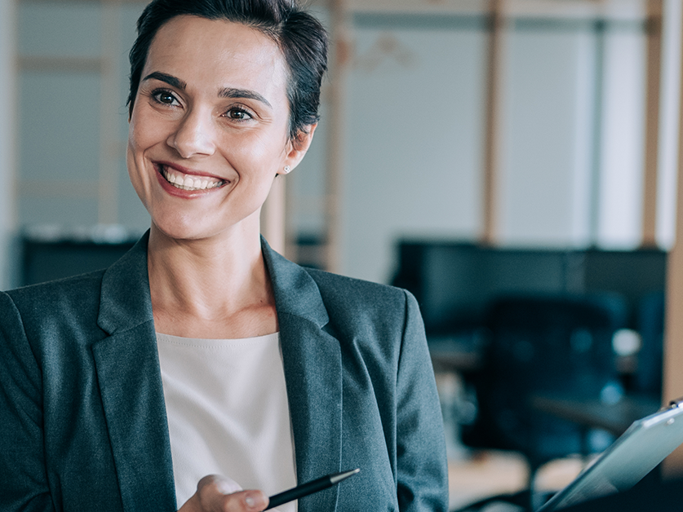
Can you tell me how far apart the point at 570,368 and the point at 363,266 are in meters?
2.85

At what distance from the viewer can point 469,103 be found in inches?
289

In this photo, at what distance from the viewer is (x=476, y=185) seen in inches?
291

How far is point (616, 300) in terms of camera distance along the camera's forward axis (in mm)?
4592

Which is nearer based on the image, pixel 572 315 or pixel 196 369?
pixel 196 369

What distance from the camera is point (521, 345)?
15.3 feet

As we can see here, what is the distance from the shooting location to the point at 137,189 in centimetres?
129

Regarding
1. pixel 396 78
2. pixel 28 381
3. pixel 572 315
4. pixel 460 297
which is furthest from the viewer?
pixel 396 78

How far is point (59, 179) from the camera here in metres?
6.62

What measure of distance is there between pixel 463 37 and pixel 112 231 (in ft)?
9.25

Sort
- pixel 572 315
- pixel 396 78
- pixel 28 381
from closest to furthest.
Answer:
pixel 28 381 → pixel 572 315 → pixel 396 78

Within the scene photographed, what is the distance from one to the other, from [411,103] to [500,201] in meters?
0.94

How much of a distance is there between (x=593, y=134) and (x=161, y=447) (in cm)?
676

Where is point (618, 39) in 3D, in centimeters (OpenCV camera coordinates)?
(195, -154, 744)

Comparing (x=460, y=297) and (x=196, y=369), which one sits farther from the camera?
(x=460, y=297)

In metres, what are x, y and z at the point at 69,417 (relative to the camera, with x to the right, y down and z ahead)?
(-0.33, 0.20, 1.21)

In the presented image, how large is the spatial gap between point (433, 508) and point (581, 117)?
648 centimetres

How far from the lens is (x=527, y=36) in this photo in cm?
732

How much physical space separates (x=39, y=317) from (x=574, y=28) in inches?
263

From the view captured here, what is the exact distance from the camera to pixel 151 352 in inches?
49.0

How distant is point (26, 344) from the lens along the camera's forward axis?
121 cm

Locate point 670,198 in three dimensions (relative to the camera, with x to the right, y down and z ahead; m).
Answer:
(2.27, -0.40, 7.32)
